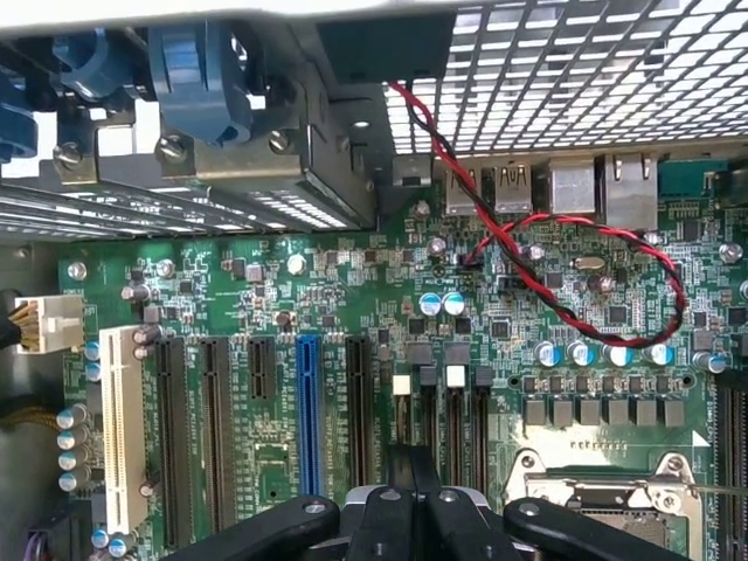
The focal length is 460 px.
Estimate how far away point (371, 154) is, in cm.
14.7
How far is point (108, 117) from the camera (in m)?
0.086
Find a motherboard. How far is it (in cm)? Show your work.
Location: (276, 359)
Endpoints: (65, 375), (718, 373)
Span in the image = √((718 − 65)² + (375 − 373)²) = 653 px
True span ≈ 27.6 cm
Depth = focal length × true span ÷ span in the image = 460 × 27.6 ÷ 653 = 19.4 cm
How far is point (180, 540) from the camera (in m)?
0.194
